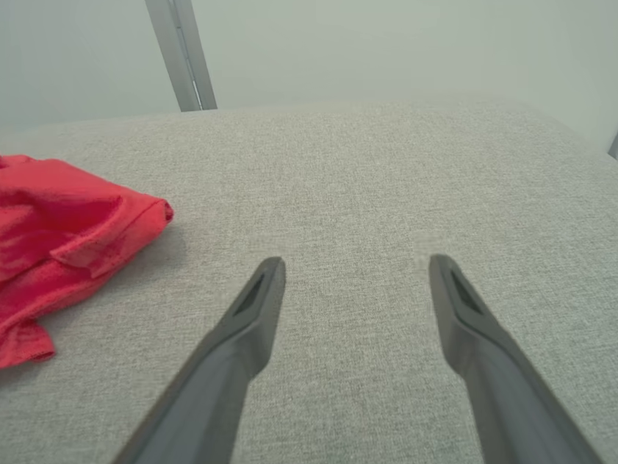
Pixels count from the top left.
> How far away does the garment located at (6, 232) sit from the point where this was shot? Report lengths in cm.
18.2 cm
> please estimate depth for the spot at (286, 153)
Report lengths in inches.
12.6 in
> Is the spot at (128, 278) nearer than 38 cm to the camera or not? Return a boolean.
true
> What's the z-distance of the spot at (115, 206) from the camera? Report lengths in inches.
7.6 in
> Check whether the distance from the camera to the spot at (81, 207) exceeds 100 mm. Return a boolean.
true
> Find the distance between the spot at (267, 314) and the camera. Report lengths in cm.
9.4 cm
